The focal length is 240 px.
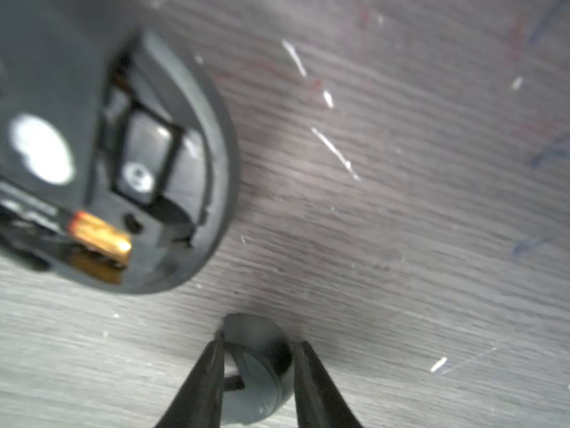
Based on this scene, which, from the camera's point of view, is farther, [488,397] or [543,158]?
[488,397]

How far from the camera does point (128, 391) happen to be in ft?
0.325

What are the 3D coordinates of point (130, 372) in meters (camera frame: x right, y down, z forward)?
(-0.066, 0.063, 0.096)

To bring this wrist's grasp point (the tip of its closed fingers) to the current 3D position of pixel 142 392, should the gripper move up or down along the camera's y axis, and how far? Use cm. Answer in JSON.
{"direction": "down", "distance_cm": 2.3}

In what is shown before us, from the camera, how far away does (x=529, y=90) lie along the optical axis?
0.247ft

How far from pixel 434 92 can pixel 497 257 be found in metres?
0.062

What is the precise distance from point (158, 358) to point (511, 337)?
14.7cm

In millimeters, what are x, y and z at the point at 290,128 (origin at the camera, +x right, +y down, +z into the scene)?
(1, -23, 71)

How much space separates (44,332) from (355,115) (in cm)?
13.5

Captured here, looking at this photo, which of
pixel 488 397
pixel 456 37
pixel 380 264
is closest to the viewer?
pixel 456 37

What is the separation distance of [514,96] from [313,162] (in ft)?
0.195

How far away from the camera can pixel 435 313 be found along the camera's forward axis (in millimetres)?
100

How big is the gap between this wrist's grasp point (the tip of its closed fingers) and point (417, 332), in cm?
6.3

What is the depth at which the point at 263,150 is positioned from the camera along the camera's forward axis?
2.82 inches

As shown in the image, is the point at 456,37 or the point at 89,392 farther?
the point at 89,392

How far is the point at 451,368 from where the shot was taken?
0.112m

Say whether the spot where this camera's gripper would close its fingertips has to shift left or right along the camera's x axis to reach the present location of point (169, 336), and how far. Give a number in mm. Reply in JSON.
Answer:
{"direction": "left", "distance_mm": 38}

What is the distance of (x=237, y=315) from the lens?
9.0cm

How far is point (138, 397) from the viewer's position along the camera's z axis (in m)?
0.101

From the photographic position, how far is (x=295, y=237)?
83mm

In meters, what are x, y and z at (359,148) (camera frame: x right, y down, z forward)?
(0.022, -0.019, 0.075)

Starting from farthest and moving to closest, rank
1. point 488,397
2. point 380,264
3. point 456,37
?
1. point 488,397
2. point 380,264
3. point 456,37

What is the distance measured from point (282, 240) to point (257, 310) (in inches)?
1.14

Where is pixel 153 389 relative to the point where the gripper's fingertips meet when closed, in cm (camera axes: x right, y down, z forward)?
(-5.0, 2.1, 0.6)

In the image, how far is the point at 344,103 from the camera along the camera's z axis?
70 millimetres
